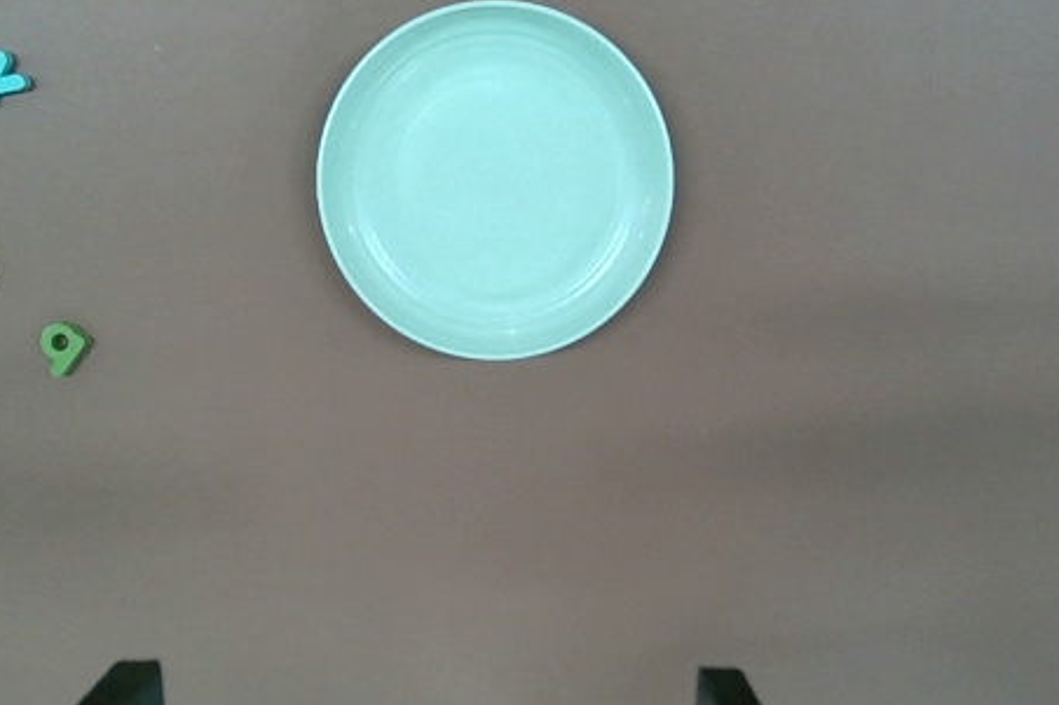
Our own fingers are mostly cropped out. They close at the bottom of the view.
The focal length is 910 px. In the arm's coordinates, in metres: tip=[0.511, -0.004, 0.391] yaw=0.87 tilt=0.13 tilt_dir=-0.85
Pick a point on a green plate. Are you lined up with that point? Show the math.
Green plate: pixel (495, 183)
Going straight down, the gripper lands at: (486, 296)
Offset right in the image: about 0.006 m
Offset up in the image: about 0.066 m
Image right, in the arm's axes = (cos(yaw), sin(yaw)) = (cos(0.87), sin(0.87)) = (0.645, 0.764)
Image up, in the arm's axes = (-sin(yaw), cos(yaw)) = (-0.764, 0.645)
Move = offset right * image right + offset up * image up = 0.006 * (0.645, 0.764) + 0.066 * (-0.764, 0.645) = (-0.047, 0.047) m
Goal = tip + move = (0.511, -0.004) + (-0.047, 0.047) = (0.464, 0.043) m
Length of the move = sqrt((-0.047)^2 + 0.047^2) = 0.066 m
Lined up (within 0.02 m)? 0.066 >= 0.02, so no
